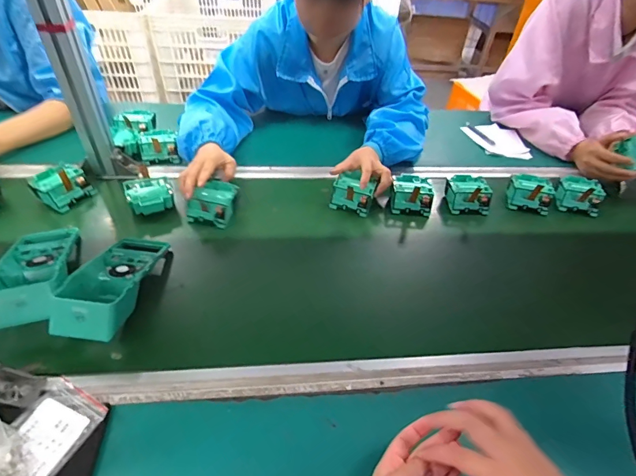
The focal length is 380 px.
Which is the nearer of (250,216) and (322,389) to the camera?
(322,389)

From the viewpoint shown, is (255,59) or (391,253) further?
(255,59)

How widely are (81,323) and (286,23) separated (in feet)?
2.282

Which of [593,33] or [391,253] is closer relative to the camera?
[391,253]

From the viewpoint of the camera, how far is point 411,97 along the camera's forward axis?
83.4cm

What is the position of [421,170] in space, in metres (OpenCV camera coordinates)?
(0.218, -0.143, 0.808)

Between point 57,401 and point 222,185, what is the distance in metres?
0.393

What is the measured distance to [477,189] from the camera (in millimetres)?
703

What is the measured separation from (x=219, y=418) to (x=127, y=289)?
0.669 ft

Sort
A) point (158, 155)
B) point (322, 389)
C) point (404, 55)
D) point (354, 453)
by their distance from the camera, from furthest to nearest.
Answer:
point (404, 55) > point (158, 155) > point (322, 389) > point (354, 453)

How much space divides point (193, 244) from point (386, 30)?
60.5 cm

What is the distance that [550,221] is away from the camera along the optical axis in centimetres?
71.6

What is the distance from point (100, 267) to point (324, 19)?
0.580 meters

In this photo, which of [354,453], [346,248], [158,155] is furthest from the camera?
[158,155]

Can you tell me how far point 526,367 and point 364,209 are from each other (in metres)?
0.349

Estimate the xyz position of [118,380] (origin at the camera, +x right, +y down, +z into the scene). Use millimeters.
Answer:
(-233, 167, 445)

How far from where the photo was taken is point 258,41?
81.9cm

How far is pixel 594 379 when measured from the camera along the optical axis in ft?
1.552

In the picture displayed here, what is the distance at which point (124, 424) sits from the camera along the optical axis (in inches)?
16.03

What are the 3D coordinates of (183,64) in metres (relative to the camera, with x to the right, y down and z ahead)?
(-0.512, -0.659, 1.447)

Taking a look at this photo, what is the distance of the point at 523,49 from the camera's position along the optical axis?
2.972 feet

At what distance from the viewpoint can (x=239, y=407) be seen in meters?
0.427

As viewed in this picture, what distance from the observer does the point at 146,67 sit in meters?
1.461
